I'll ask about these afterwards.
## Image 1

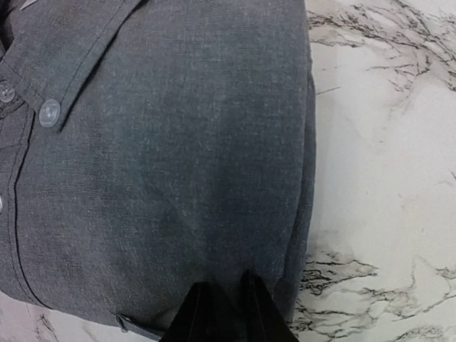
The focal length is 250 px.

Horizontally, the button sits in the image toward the left.
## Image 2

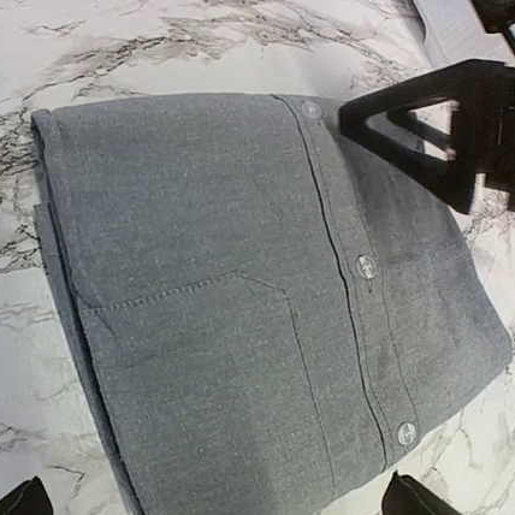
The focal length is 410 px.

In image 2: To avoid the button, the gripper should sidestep left.
